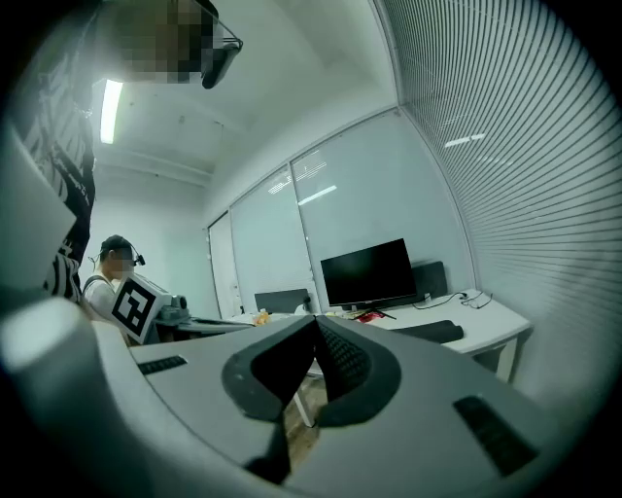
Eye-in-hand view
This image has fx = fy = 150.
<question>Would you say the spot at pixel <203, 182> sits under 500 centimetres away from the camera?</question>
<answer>yes</answer>
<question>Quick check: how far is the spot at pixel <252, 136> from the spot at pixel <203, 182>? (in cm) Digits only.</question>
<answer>166.3</answer>
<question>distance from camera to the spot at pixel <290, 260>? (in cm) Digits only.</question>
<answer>144.1</answer>
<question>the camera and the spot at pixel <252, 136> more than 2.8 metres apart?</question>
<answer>no</answer>
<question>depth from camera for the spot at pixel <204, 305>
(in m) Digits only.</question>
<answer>2.243</answer>
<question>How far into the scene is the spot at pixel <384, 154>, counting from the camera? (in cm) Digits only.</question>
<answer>99.3</answer>
